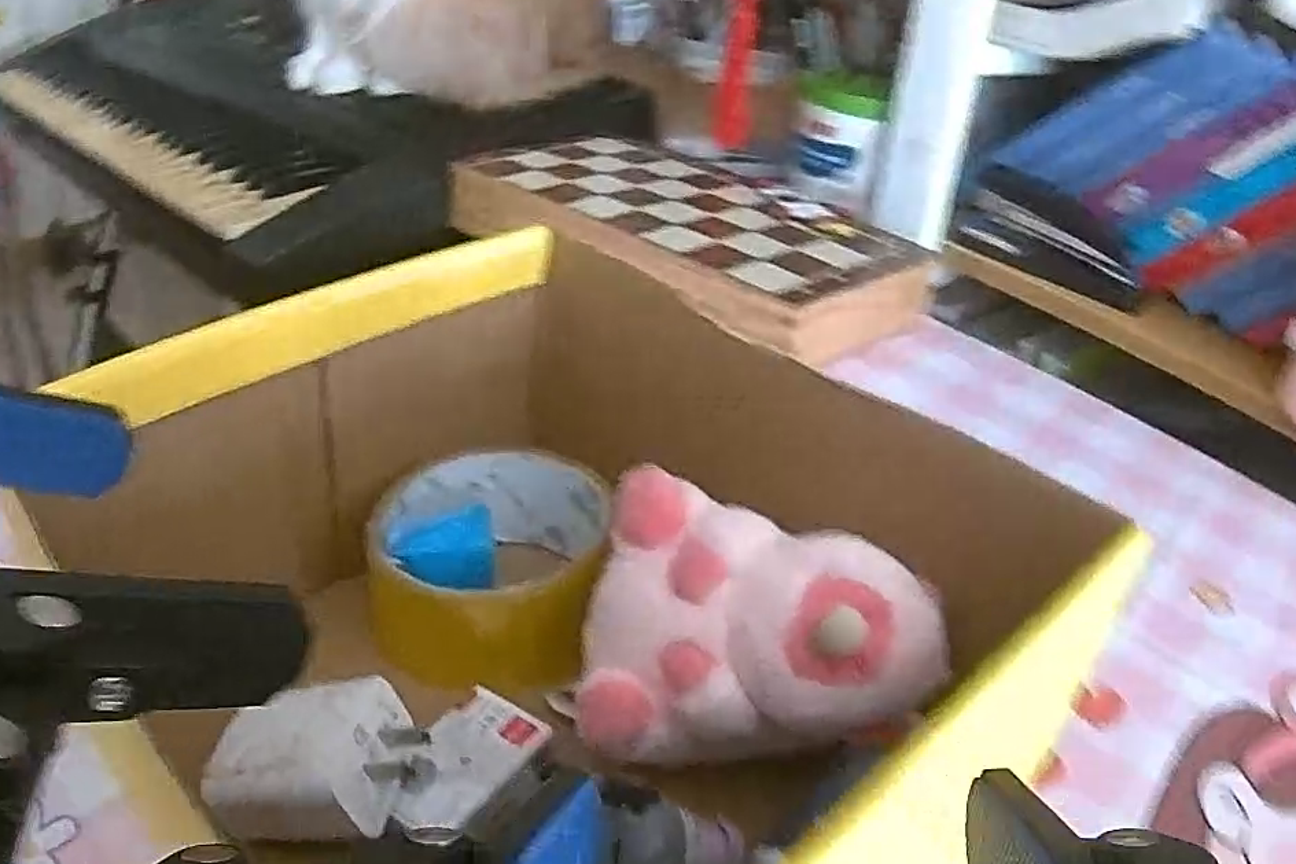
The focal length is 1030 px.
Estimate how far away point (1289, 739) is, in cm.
36.9
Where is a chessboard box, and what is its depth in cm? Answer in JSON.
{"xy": [773, 280], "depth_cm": 51.8}
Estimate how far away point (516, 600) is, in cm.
30.6
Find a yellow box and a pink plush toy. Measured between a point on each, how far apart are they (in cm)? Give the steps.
Yellow box: pixel (278, 423), depth ≈ 29.9 cm
Pink plush toy: pixel (735, 633), depth ≈ 27.4 cm
Difference across the image ≈ 16.0 cm
Depth difference = 29.9 - 27.4 = 2.5 cm
Distance = √(difference across the image² + depth difference²) = √(16.0² + 2.5²) = 16.2 cm
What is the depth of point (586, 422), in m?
0.373
